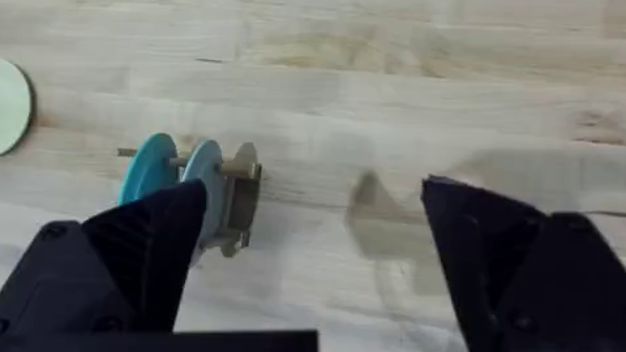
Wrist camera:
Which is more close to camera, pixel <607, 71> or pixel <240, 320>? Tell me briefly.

In the depth comparison of pixel <607, 71> and pixel <240, 320>, the closer one is pixel <607, 71>.

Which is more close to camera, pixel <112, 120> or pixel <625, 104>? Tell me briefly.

In the depth comparison of pixel <112, 120> and pixel <625, 104>, the closer one is pixel <625, 104>.

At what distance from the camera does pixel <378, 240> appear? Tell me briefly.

Pixel <378, 240> is at a depth of 44.5 centimetres.

